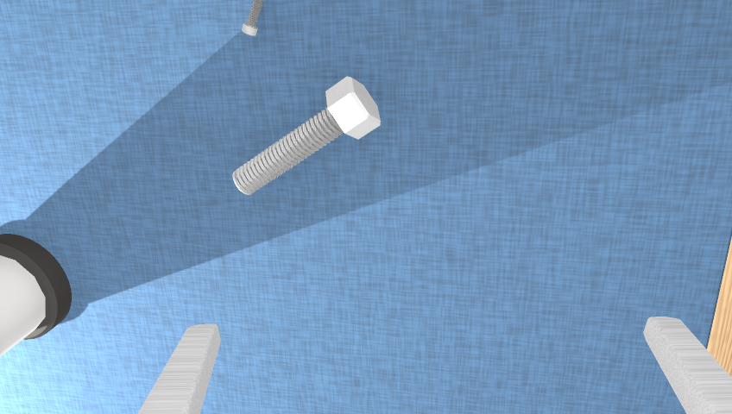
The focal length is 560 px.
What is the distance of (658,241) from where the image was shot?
354mm

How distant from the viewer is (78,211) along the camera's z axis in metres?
0.434

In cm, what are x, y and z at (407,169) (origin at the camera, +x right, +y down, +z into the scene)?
(2.7, -2.5, 36.9)

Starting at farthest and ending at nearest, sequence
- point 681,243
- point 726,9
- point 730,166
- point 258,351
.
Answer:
1. point 258,351
2. point 681,243
3. point 730,166
4. point 726,9

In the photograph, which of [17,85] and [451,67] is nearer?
[451,67]

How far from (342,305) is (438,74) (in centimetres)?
18.3

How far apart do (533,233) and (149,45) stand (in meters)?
0.284

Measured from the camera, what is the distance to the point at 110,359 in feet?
1.584

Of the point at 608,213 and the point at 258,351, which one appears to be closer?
the point at 608,213

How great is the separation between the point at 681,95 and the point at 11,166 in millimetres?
469

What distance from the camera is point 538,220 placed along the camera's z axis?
0.364 metres

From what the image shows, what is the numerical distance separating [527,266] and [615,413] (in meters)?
0.133

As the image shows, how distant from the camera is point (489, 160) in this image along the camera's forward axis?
1.170ft

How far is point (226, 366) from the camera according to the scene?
46.0cm

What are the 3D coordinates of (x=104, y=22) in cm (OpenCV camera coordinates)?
(-17.6, -12.4, 37.4)

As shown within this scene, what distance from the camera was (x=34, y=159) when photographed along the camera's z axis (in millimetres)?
424

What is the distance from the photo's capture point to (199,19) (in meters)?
0.361
